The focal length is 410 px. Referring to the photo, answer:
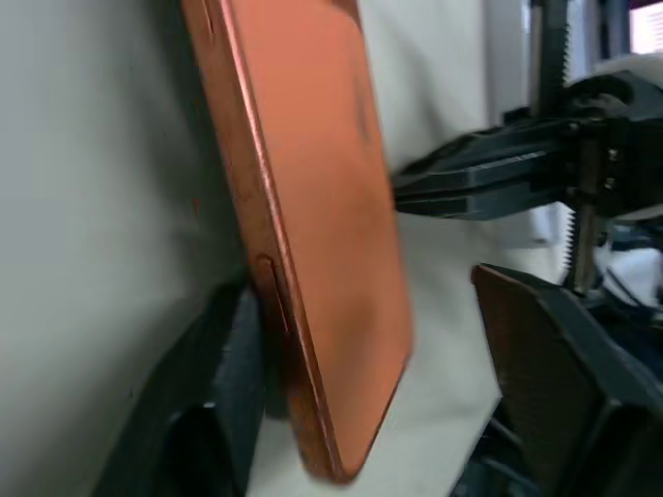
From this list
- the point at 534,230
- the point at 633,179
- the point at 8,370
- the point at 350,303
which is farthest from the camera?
the point at 534,230

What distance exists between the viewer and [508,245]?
0.795ft

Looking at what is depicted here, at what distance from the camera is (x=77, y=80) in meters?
0.070

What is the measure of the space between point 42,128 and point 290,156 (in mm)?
41

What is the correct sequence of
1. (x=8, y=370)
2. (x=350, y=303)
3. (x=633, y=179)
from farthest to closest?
(x=633, y=179) > (x=350, y=303) > (x=8, y=370)

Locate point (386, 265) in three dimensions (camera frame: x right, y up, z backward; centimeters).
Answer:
(1.7, -0.5, -12.3)

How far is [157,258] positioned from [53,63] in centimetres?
3.7

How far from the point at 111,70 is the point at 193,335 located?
0.051 meters

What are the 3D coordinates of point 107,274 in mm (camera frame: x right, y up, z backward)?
(-41, -5, -74)

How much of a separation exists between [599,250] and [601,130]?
51 mm

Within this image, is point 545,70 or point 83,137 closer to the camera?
point 83,137

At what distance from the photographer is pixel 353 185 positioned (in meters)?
0.108

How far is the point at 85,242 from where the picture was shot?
0.072 meters

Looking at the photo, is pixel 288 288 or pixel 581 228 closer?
pixel 288 288

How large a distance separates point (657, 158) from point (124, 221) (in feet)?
0.524

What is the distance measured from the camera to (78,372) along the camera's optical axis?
0.071m

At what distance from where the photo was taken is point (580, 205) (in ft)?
0.511

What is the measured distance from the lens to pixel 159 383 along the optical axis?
61mm

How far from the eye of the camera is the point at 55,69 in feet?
0.221

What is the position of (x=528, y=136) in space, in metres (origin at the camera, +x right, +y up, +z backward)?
(0.070, 0.041, -0.145)

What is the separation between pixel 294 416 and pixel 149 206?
0.168 ft

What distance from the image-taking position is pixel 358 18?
123mm
